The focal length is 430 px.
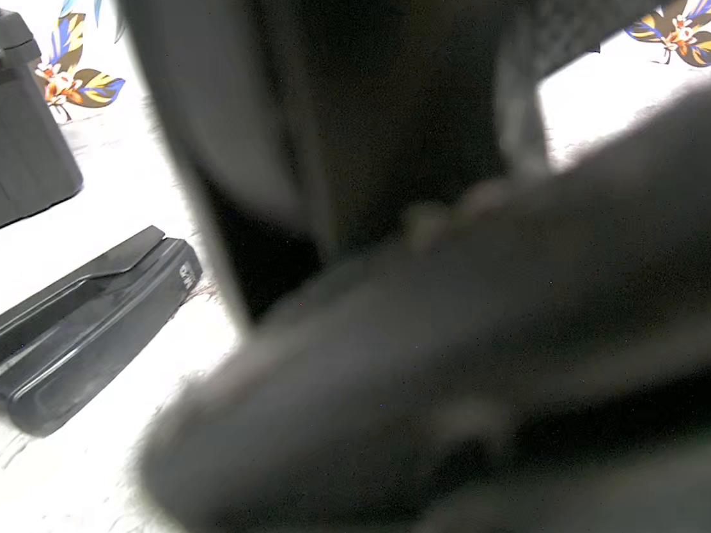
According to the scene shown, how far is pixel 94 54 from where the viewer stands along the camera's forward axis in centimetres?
52.9

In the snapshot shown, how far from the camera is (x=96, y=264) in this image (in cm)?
24.5

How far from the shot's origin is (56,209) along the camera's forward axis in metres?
0.36

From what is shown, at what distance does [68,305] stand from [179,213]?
0.11m

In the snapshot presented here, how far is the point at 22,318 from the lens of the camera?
22.3 cm

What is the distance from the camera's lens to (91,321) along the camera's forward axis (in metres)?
0.22

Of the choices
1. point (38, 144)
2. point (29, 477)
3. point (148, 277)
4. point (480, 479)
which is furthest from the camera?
point (38, 144)

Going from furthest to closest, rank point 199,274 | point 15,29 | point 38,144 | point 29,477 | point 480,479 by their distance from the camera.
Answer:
point 38,144
point 15,29
point 199,274
point 29,477
point 480,479

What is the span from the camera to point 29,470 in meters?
0.20

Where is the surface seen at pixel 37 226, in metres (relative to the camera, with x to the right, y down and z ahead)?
(-0.208, -0.026, 0.340)

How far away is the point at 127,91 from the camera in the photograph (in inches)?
21.99

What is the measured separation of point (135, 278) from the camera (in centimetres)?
23.7

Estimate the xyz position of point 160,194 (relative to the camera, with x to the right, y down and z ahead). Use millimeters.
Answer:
(-139, -50, 354)

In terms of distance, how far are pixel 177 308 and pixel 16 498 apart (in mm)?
92

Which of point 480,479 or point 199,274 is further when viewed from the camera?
point 199,274

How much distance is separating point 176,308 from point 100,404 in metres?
0.05

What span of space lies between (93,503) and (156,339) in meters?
0.07

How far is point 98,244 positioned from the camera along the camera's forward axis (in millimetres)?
313

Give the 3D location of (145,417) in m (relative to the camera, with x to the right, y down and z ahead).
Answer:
(-0.085, 0.059, 0.205)

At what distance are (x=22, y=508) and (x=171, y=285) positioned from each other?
9.8 centimetres

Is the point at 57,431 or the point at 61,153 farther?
the point at 61,153
